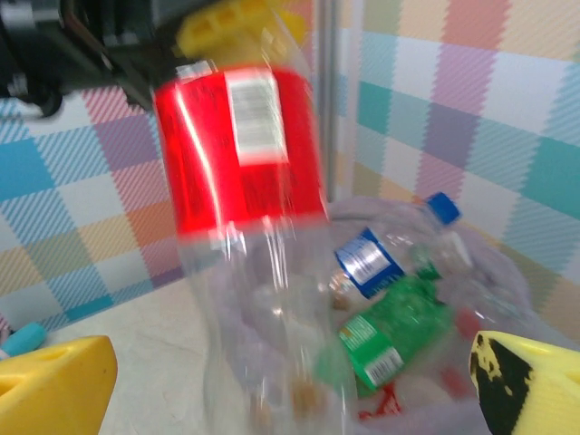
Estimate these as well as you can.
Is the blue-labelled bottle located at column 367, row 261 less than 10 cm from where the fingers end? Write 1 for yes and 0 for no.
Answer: 0
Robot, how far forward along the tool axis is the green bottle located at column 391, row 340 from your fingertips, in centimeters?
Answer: Around 15.2 cm.
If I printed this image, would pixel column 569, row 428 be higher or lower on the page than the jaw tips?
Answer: Lower.
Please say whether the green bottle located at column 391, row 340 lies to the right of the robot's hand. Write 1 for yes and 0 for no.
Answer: 1
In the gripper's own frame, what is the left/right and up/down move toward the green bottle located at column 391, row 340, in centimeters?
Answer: 8.6 cm to the right; 14.8 cm down.
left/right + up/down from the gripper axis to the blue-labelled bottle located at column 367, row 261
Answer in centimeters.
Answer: 7.1 cm to the right; 10.4 cm down.
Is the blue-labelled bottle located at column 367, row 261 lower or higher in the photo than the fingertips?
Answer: Higher.
